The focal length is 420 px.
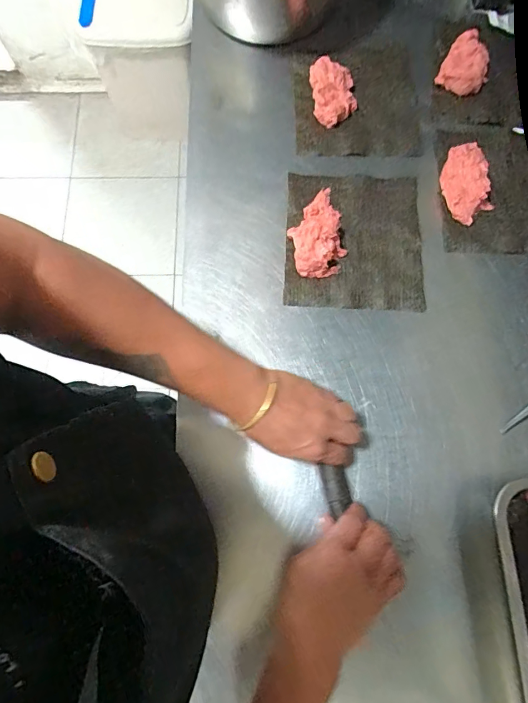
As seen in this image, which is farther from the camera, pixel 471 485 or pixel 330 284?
pixel 330 284

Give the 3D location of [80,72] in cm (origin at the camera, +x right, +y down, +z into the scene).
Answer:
(-66.0, -100.3, 151.9)

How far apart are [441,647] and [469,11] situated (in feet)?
3.063

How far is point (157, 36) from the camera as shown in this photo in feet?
3.907

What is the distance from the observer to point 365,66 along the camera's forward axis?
0.653m

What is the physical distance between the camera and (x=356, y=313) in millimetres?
545

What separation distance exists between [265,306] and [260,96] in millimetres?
342

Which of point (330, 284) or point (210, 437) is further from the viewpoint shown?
point (210, 437)

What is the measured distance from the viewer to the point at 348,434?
1.455ft

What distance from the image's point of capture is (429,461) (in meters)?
0.493

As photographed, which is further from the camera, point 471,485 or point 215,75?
point 215,75

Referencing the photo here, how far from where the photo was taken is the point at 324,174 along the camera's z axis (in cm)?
60.4

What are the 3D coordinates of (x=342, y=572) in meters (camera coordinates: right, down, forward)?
(0.072, 0.204, 0.391)

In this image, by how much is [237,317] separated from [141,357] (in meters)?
0.201

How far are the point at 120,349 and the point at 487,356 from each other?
431 millimetres

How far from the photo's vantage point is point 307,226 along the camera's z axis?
21.69 inches

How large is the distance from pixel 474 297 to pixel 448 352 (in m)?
0.089

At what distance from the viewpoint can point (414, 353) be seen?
20.67 inches

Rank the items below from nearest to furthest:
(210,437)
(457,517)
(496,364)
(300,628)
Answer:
(300,628)
(457,517)
(496,364)
(210,437)

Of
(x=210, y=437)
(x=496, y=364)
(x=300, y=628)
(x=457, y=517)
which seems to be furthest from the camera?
(x=210, y=437)

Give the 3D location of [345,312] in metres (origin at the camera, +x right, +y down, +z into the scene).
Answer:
(0.106, -0.051, 0.546)

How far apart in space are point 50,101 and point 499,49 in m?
1.611

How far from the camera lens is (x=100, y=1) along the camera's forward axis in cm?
119.9
